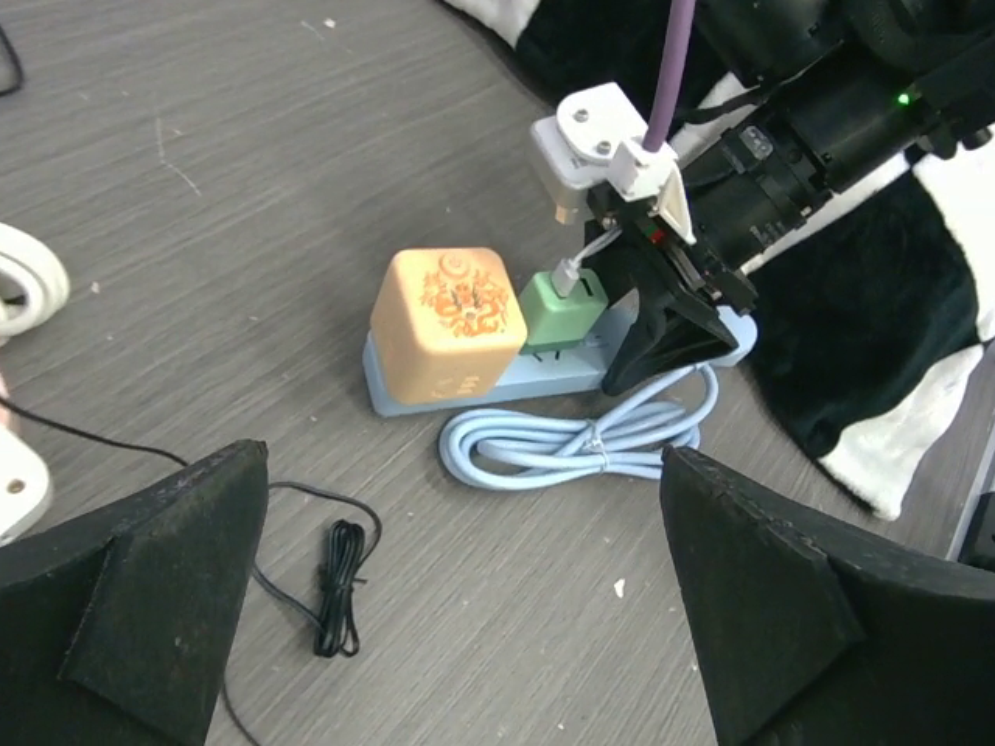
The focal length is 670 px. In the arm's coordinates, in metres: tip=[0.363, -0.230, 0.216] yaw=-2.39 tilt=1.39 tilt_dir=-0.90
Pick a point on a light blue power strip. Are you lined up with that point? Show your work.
Light blue power strip: at (549, 373)
Going straight down, the gripper lands at: (303, 604)
Gap right in the picture ≈ 0.115 m
Gap up in the picture ≈ 0.126 m
Picture right, in the arm's axes = (cos(yaw), sin(yaw)) = (cos(-2.39), sin(-2.39)) = (-0.731, -0.683)
Picture up, in the arm's axes = (-sin(yaw), cos(yaw)) = (0.683, -0.731)
Move = gap right * picture right + gap up * picture up = 0.115 * (-0.731, -0.683) + 0.126 * (0.683, -0.731) = (0.002, -0.171) m
Target = tip + move = (0.363, -0.230) + (0.002, -0.171) = (0.365, -0.401) m
Length of the move = sqrt(0.002^2 + (-0.171)^2) = 0.171 m
Lined up (within 0.02 m)? 0.171 >= 0.02, so no
